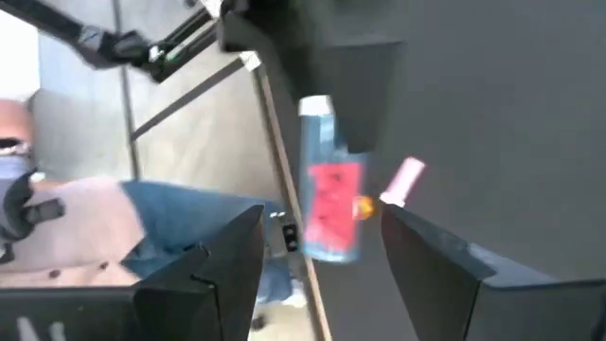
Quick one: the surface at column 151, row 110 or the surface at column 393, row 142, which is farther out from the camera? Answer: surface at column 151, row 110
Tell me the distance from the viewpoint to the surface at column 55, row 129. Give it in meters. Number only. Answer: 3.05
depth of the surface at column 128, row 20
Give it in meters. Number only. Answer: 2.43
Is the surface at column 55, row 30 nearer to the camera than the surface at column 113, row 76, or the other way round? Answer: surface at column 55, row 30
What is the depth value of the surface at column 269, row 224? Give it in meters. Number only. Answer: 0.46
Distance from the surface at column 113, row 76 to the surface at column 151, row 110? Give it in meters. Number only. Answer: 0.70
